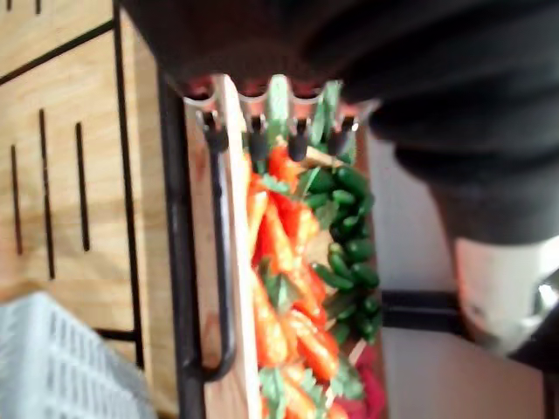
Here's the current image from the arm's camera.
At what distance from the camera does the spot at pixel (90, 223) appear, in centimeters?
The depth is 20.6cm.
What distance separates the spot at pixel (541, 281) from the camera, in centimeters?
The depth is 16.7cm.
Compute the depth of the spot at pixel (518, 189) in camera coordinates. Use centimeters.
Roughly 9.1cm.
At what distance from the camera does the spot at pixel (507, 328) appear, in centimeters?
20.8cm from the camera.
Which has the lower depth value, the spot at pixel (10, 86) or the spot at pixel (127, 357)?
That's the spot at pixel (127, 357).
Give the depth of the spot at pixel (217, 150) relative to the camera. Use centimeters.
That's 14.0cm.
Straight-line distance, the spot at pixel (217, 150) to the spot at pixel (507, 328), in centimeters?
25.3cm
